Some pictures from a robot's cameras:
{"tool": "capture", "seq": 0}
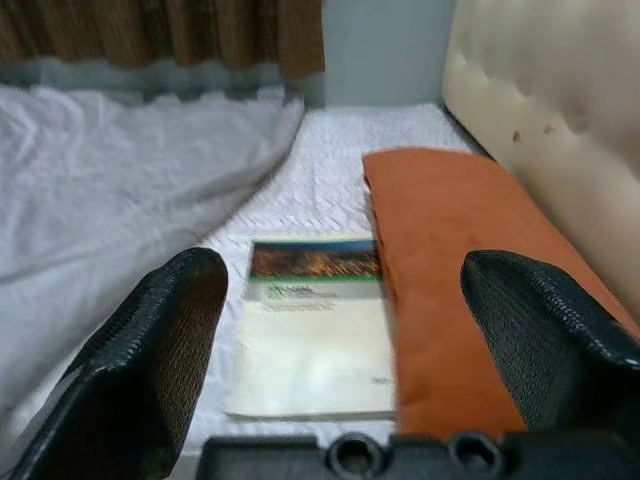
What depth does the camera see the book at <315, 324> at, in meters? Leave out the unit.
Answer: 0.451
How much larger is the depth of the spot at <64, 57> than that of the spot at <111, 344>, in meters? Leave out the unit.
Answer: 0.963
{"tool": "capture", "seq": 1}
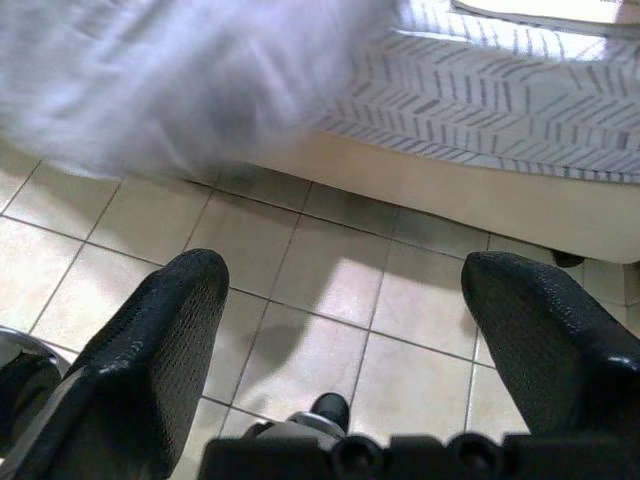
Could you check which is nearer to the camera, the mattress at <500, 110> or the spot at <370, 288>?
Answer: mattress at <500, 110>
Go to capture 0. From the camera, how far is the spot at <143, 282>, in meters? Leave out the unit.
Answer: 0.076
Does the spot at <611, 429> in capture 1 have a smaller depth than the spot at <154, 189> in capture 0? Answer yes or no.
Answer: Yes
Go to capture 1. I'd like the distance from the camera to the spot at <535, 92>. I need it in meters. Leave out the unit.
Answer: 0.420
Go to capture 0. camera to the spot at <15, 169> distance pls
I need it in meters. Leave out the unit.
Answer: 0.735
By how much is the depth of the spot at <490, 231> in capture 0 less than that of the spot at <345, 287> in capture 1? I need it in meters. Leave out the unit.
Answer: 0.291
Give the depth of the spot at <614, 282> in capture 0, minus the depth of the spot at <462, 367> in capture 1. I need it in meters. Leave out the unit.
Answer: -0.246
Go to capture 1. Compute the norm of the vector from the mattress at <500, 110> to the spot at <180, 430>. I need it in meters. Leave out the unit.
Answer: 0.474
